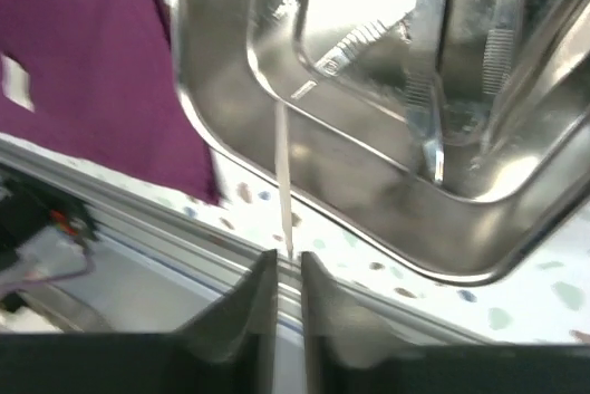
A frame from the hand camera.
Q: Which half of the photo would you search to find the small white tag seen at (x=17, y=79), right or left?
A: left
Q: If the camera image were mistakenly flipped horizontally, would the small white tag seen at (x=17, y=79) appear to the right or left of the gripper?
A: right
